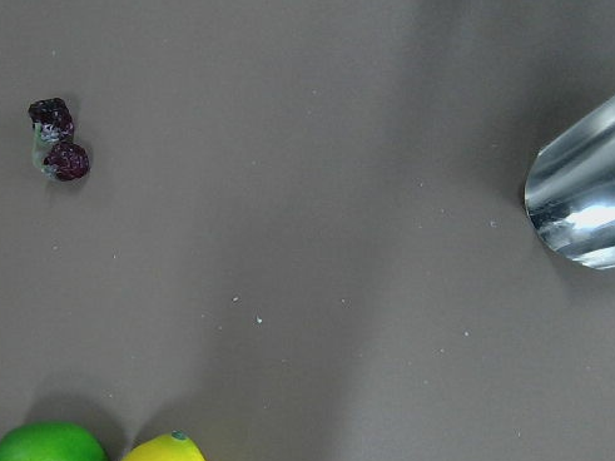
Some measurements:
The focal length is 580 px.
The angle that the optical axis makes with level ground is 82°.
